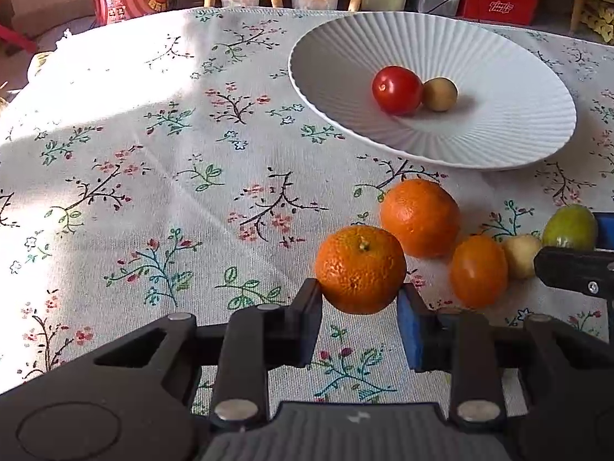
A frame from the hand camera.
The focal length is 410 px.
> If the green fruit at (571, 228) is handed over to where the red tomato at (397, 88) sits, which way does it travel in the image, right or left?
Left.
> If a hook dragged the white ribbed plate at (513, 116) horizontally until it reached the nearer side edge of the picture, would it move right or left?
Right.
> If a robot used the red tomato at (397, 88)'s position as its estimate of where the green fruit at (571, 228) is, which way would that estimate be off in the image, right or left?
Left.
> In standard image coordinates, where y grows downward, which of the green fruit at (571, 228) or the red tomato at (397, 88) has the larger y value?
The green fruit.
